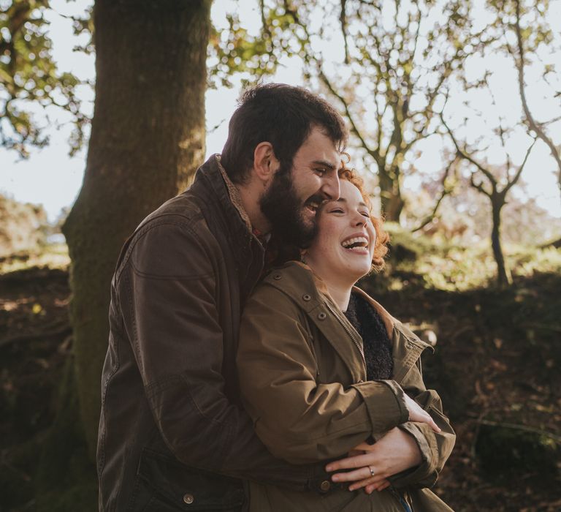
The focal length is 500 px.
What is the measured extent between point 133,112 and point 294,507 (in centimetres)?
311

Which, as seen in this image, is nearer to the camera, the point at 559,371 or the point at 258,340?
the point at 258,340

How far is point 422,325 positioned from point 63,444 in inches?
156

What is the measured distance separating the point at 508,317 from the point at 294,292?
466 centimetres

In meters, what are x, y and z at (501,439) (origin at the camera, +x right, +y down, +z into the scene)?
(2.08, 1.73, 4.71)

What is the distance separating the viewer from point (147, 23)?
3973 mm

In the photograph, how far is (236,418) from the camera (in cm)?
206

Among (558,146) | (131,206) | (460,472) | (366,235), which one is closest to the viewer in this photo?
(366,235)

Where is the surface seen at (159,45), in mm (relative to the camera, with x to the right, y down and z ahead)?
(-960, -1668, 3967)

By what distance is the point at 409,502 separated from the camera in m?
2.46

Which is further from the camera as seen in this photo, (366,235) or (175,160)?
(175,160)

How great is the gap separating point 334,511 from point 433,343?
3378mm

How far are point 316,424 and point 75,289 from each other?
285 centimetres

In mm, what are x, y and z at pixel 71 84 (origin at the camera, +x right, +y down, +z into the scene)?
(-2994, -2451, 7145)

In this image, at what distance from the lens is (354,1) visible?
688 centimetres

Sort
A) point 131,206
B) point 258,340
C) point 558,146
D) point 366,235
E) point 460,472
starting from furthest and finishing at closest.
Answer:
point 558,146 → point 460,472 → point 131,206 → point 366,235 → point 258,340

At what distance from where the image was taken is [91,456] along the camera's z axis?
4230 mm

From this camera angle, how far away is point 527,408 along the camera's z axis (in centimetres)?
508

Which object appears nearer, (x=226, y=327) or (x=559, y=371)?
(x=226, y=327)

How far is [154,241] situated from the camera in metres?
2.11

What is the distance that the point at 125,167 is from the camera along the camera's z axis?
3.91m

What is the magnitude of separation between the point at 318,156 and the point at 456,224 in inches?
499

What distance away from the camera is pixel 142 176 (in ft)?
12.8
